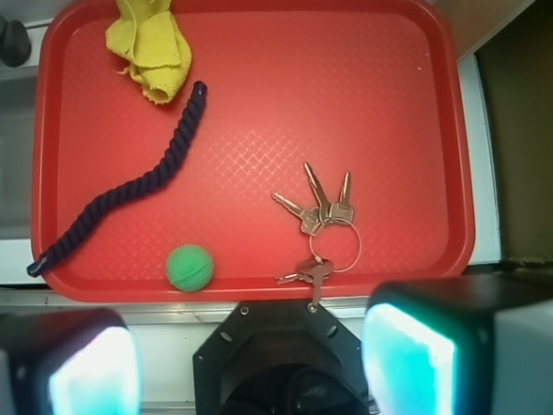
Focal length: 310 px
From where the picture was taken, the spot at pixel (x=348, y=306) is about 30.0 cm away.
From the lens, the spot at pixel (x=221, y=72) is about 30.7 cm away.
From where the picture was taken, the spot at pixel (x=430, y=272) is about 29.9 cm away.
